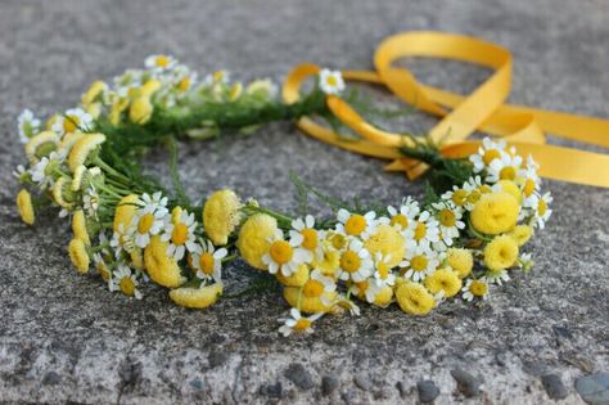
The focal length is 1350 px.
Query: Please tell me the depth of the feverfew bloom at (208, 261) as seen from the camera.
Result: About 19.1 in.
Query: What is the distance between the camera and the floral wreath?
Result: About 18.8 in.
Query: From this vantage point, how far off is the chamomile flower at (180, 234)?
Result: About 19.2 in.
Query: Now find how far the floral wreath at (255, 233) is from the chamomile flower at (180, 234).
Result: About 1.1 in.
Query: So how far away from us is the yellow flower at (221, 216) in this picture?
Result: About 19.0 in.
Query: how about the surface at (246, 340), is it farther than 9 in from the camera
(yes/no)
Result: Yes.
